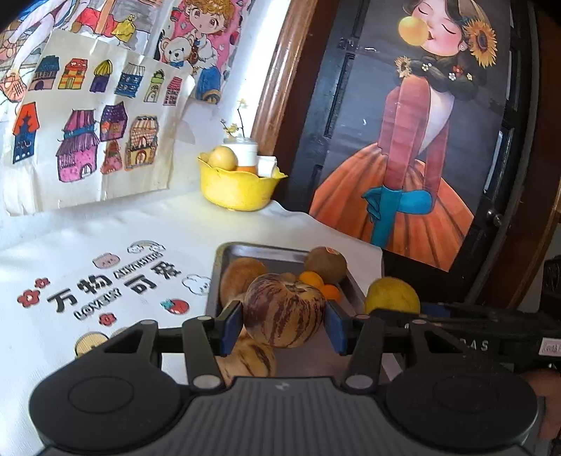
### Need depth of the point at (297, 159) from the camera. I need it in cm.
87cm

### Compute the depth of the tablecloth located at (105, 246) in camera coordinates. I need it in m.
0.31m

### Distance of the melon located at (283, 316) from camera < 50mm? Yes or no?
no

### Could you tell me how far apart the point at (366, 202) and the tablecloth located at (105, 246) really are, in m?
0.79m

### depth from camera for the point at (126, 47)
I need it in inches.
11in

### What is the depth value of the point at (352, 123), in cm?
78cm

